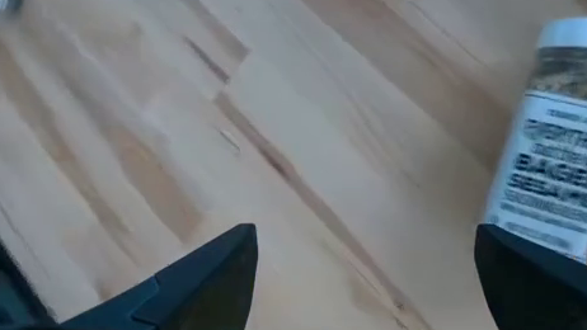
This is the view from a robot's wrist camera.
Please report the distance between the lens and the white-capped seasoning jar located at column 576, row 142.
Answer: The white-capped seasoning jar located at column 576, row 142 sits about 155mm away.
Find the depth of the surface at column 492, row 173.
Answer: 208mm, roughly.
What is the distance between the camera and the surface at column 508, row 149?
Answer: About 170mm from the camera.
Does the surface at column 263, row 193 lie farther from the camera than the surface at column 479, row 59? Answer yes or no.
Answer: yes
Could you figure out which of the surface at column 67, row 230 and the surface at column 487, row 196 is farther away?
Answer: That would be the surface at column 67, row 230.
Looking at this photo, what's the depth of the surface at column 464, row 179?
Answer: 214mm from the camera.
